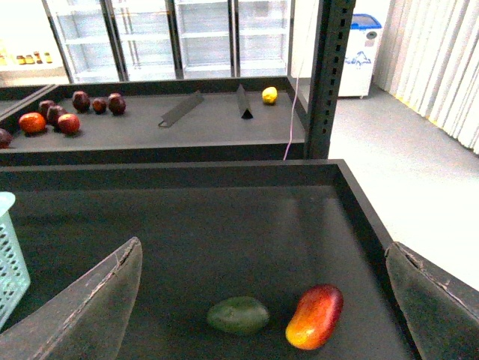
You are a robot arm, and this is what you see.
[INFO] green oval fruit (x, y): <238, 316>
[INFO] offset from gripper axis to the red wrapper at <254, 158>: not visible
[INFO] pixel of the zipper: can't see any zipper
